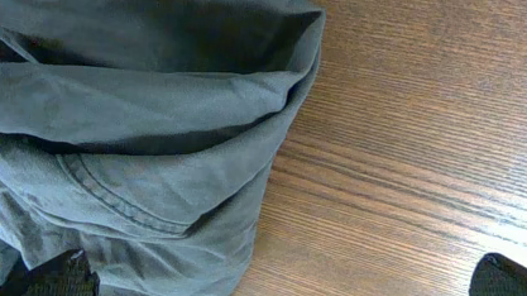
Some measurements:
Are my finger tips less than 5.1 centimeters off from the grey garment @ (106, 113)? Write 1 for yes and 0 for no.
0

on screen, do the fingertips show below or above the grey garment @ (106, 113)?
below

